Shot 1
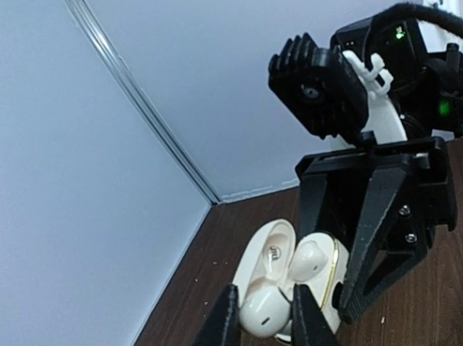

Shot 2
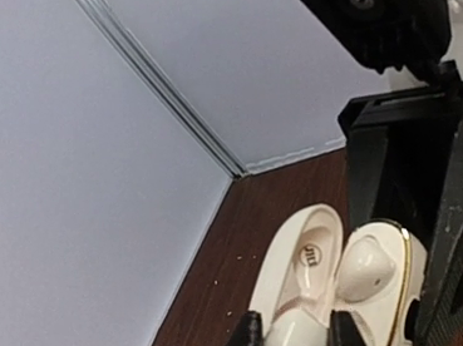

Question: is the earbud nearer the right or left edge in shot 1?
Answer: Right

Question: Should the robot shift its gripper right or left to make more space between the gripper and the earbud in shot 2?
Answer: Left

